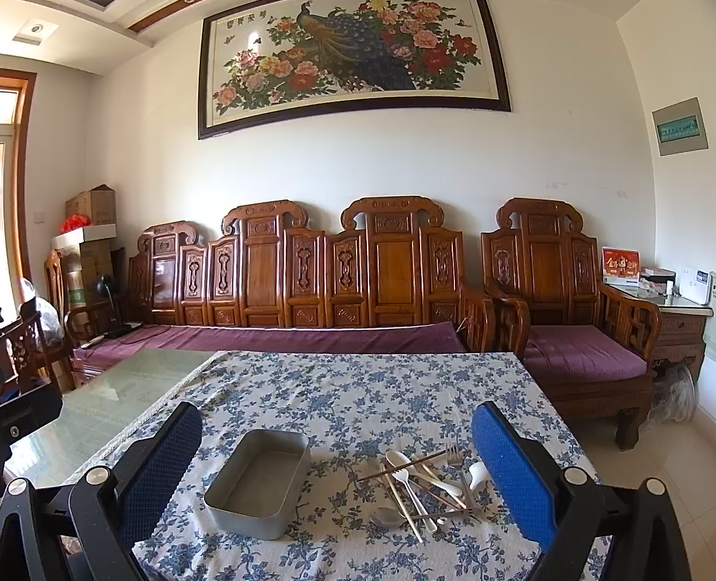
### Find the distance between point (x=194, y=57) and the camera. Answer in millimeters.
1629 mm

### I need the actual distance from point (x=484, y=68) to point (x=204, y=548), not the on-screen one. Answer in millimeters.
2160 mm

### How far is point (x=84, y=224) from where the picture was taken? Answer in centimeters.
164 cm

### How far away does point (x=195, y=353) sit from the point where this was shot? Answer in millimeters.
1069 mm

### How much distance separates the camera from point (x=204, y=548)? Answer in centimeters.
32 cm

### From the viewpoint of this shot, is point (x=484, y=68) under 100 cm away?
no

